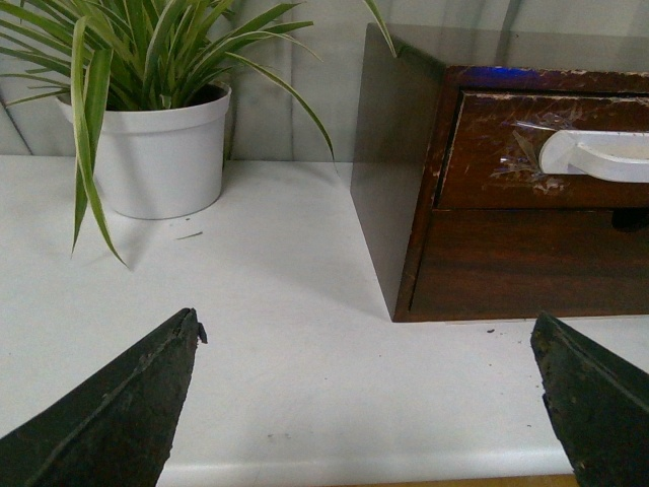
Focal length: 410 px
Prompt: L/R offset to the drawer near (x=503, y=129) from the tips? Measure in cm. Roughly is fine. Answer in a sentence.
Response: Compared with the fingertips, the drawer near (x=503, y=129) sits off to the side by 10 centimeters to the right.

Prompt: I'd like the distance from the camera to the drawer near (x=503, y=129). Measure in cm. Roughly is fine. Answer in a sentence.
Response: The camera is separated from the drawer near (x=503, y=129) by 26 centimeters.

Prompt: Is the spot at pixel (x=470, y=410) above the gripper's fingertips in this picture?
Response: No.

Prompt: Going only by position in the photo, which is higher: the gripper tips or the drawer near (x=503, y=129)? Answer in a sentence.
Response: The drawer near (x=503, y=129) is higher in the photo.

